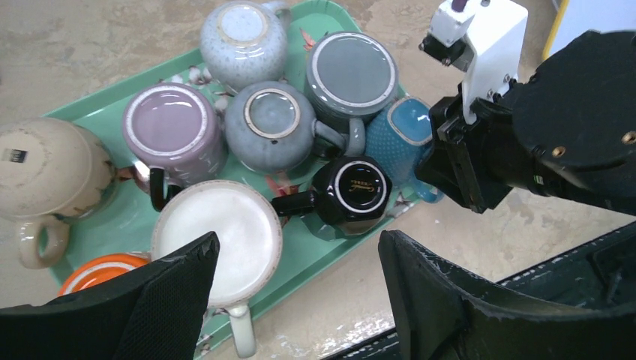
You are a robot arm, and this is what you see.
### If the photo is trimmed a little at a time from the top, which of the black mug located at (343, 199) or the blue mug located at (398, 130) gets cut off first?
The blue mug

### Scrolling through this picture from its lower end, which of the black mug located at (343, 199) or the large grey mug located at (352, 85) do you come across first?
The black mug

